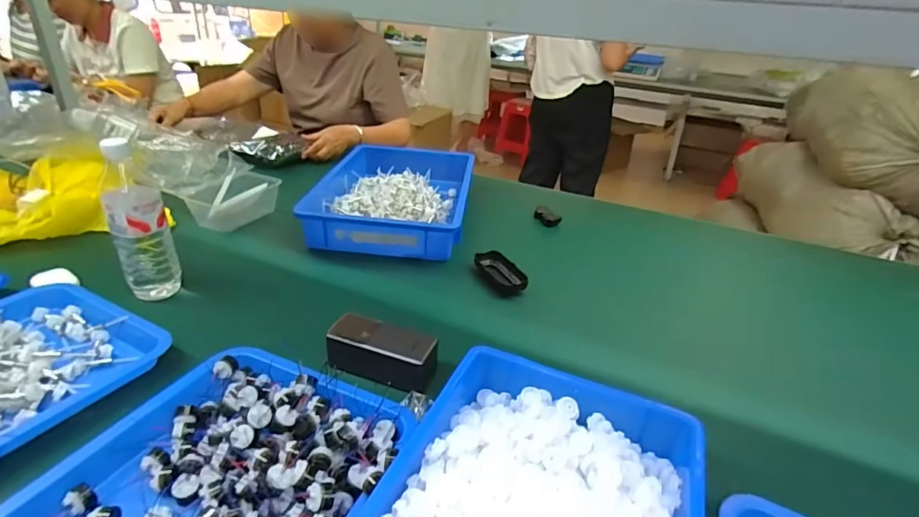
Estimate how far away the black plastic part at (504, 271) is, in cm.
79.2
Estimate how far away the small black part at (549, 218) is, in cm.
101.6
